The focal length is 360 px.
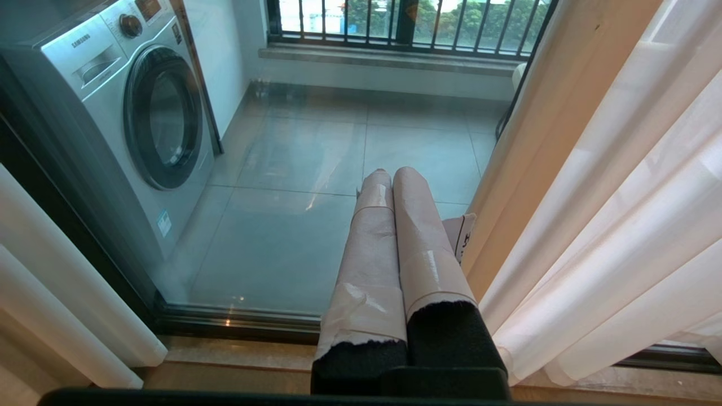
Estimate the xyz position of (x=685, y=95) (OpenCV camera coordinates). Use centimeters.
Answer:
(39.4, -13.4, 44.0)

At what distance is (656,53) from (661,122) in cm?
10.4

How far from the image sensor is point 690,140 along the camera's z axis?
503mm

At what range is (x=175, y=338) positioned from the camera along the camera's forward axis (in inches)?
42.47

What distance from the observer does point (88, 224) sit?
0.80 meters

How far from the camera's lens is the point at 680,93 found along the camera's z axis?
1.434 ft

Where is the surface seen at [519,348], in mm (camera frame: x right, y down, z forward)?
(383, 353, 883)

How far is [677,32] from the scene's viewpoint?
1.280 feet

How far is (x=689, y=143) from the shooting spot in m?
0.51

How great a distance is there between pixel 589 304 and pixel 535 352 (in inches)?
8.13

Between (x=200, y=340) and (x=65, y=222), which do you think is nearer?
(x=65, y=222)

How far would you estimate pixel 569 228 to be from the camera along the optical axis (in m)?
0.60

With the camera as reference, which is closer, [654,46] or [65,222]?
[654,46]

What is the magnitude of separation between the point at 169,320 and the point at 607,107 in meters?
1.18

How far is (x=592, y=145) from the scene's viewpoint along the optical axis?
49.8cm

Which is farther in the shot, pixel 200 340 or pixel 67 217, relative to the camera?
pixel 200 340

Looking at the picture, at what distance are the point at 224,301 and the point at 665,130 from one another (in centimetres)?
109.9
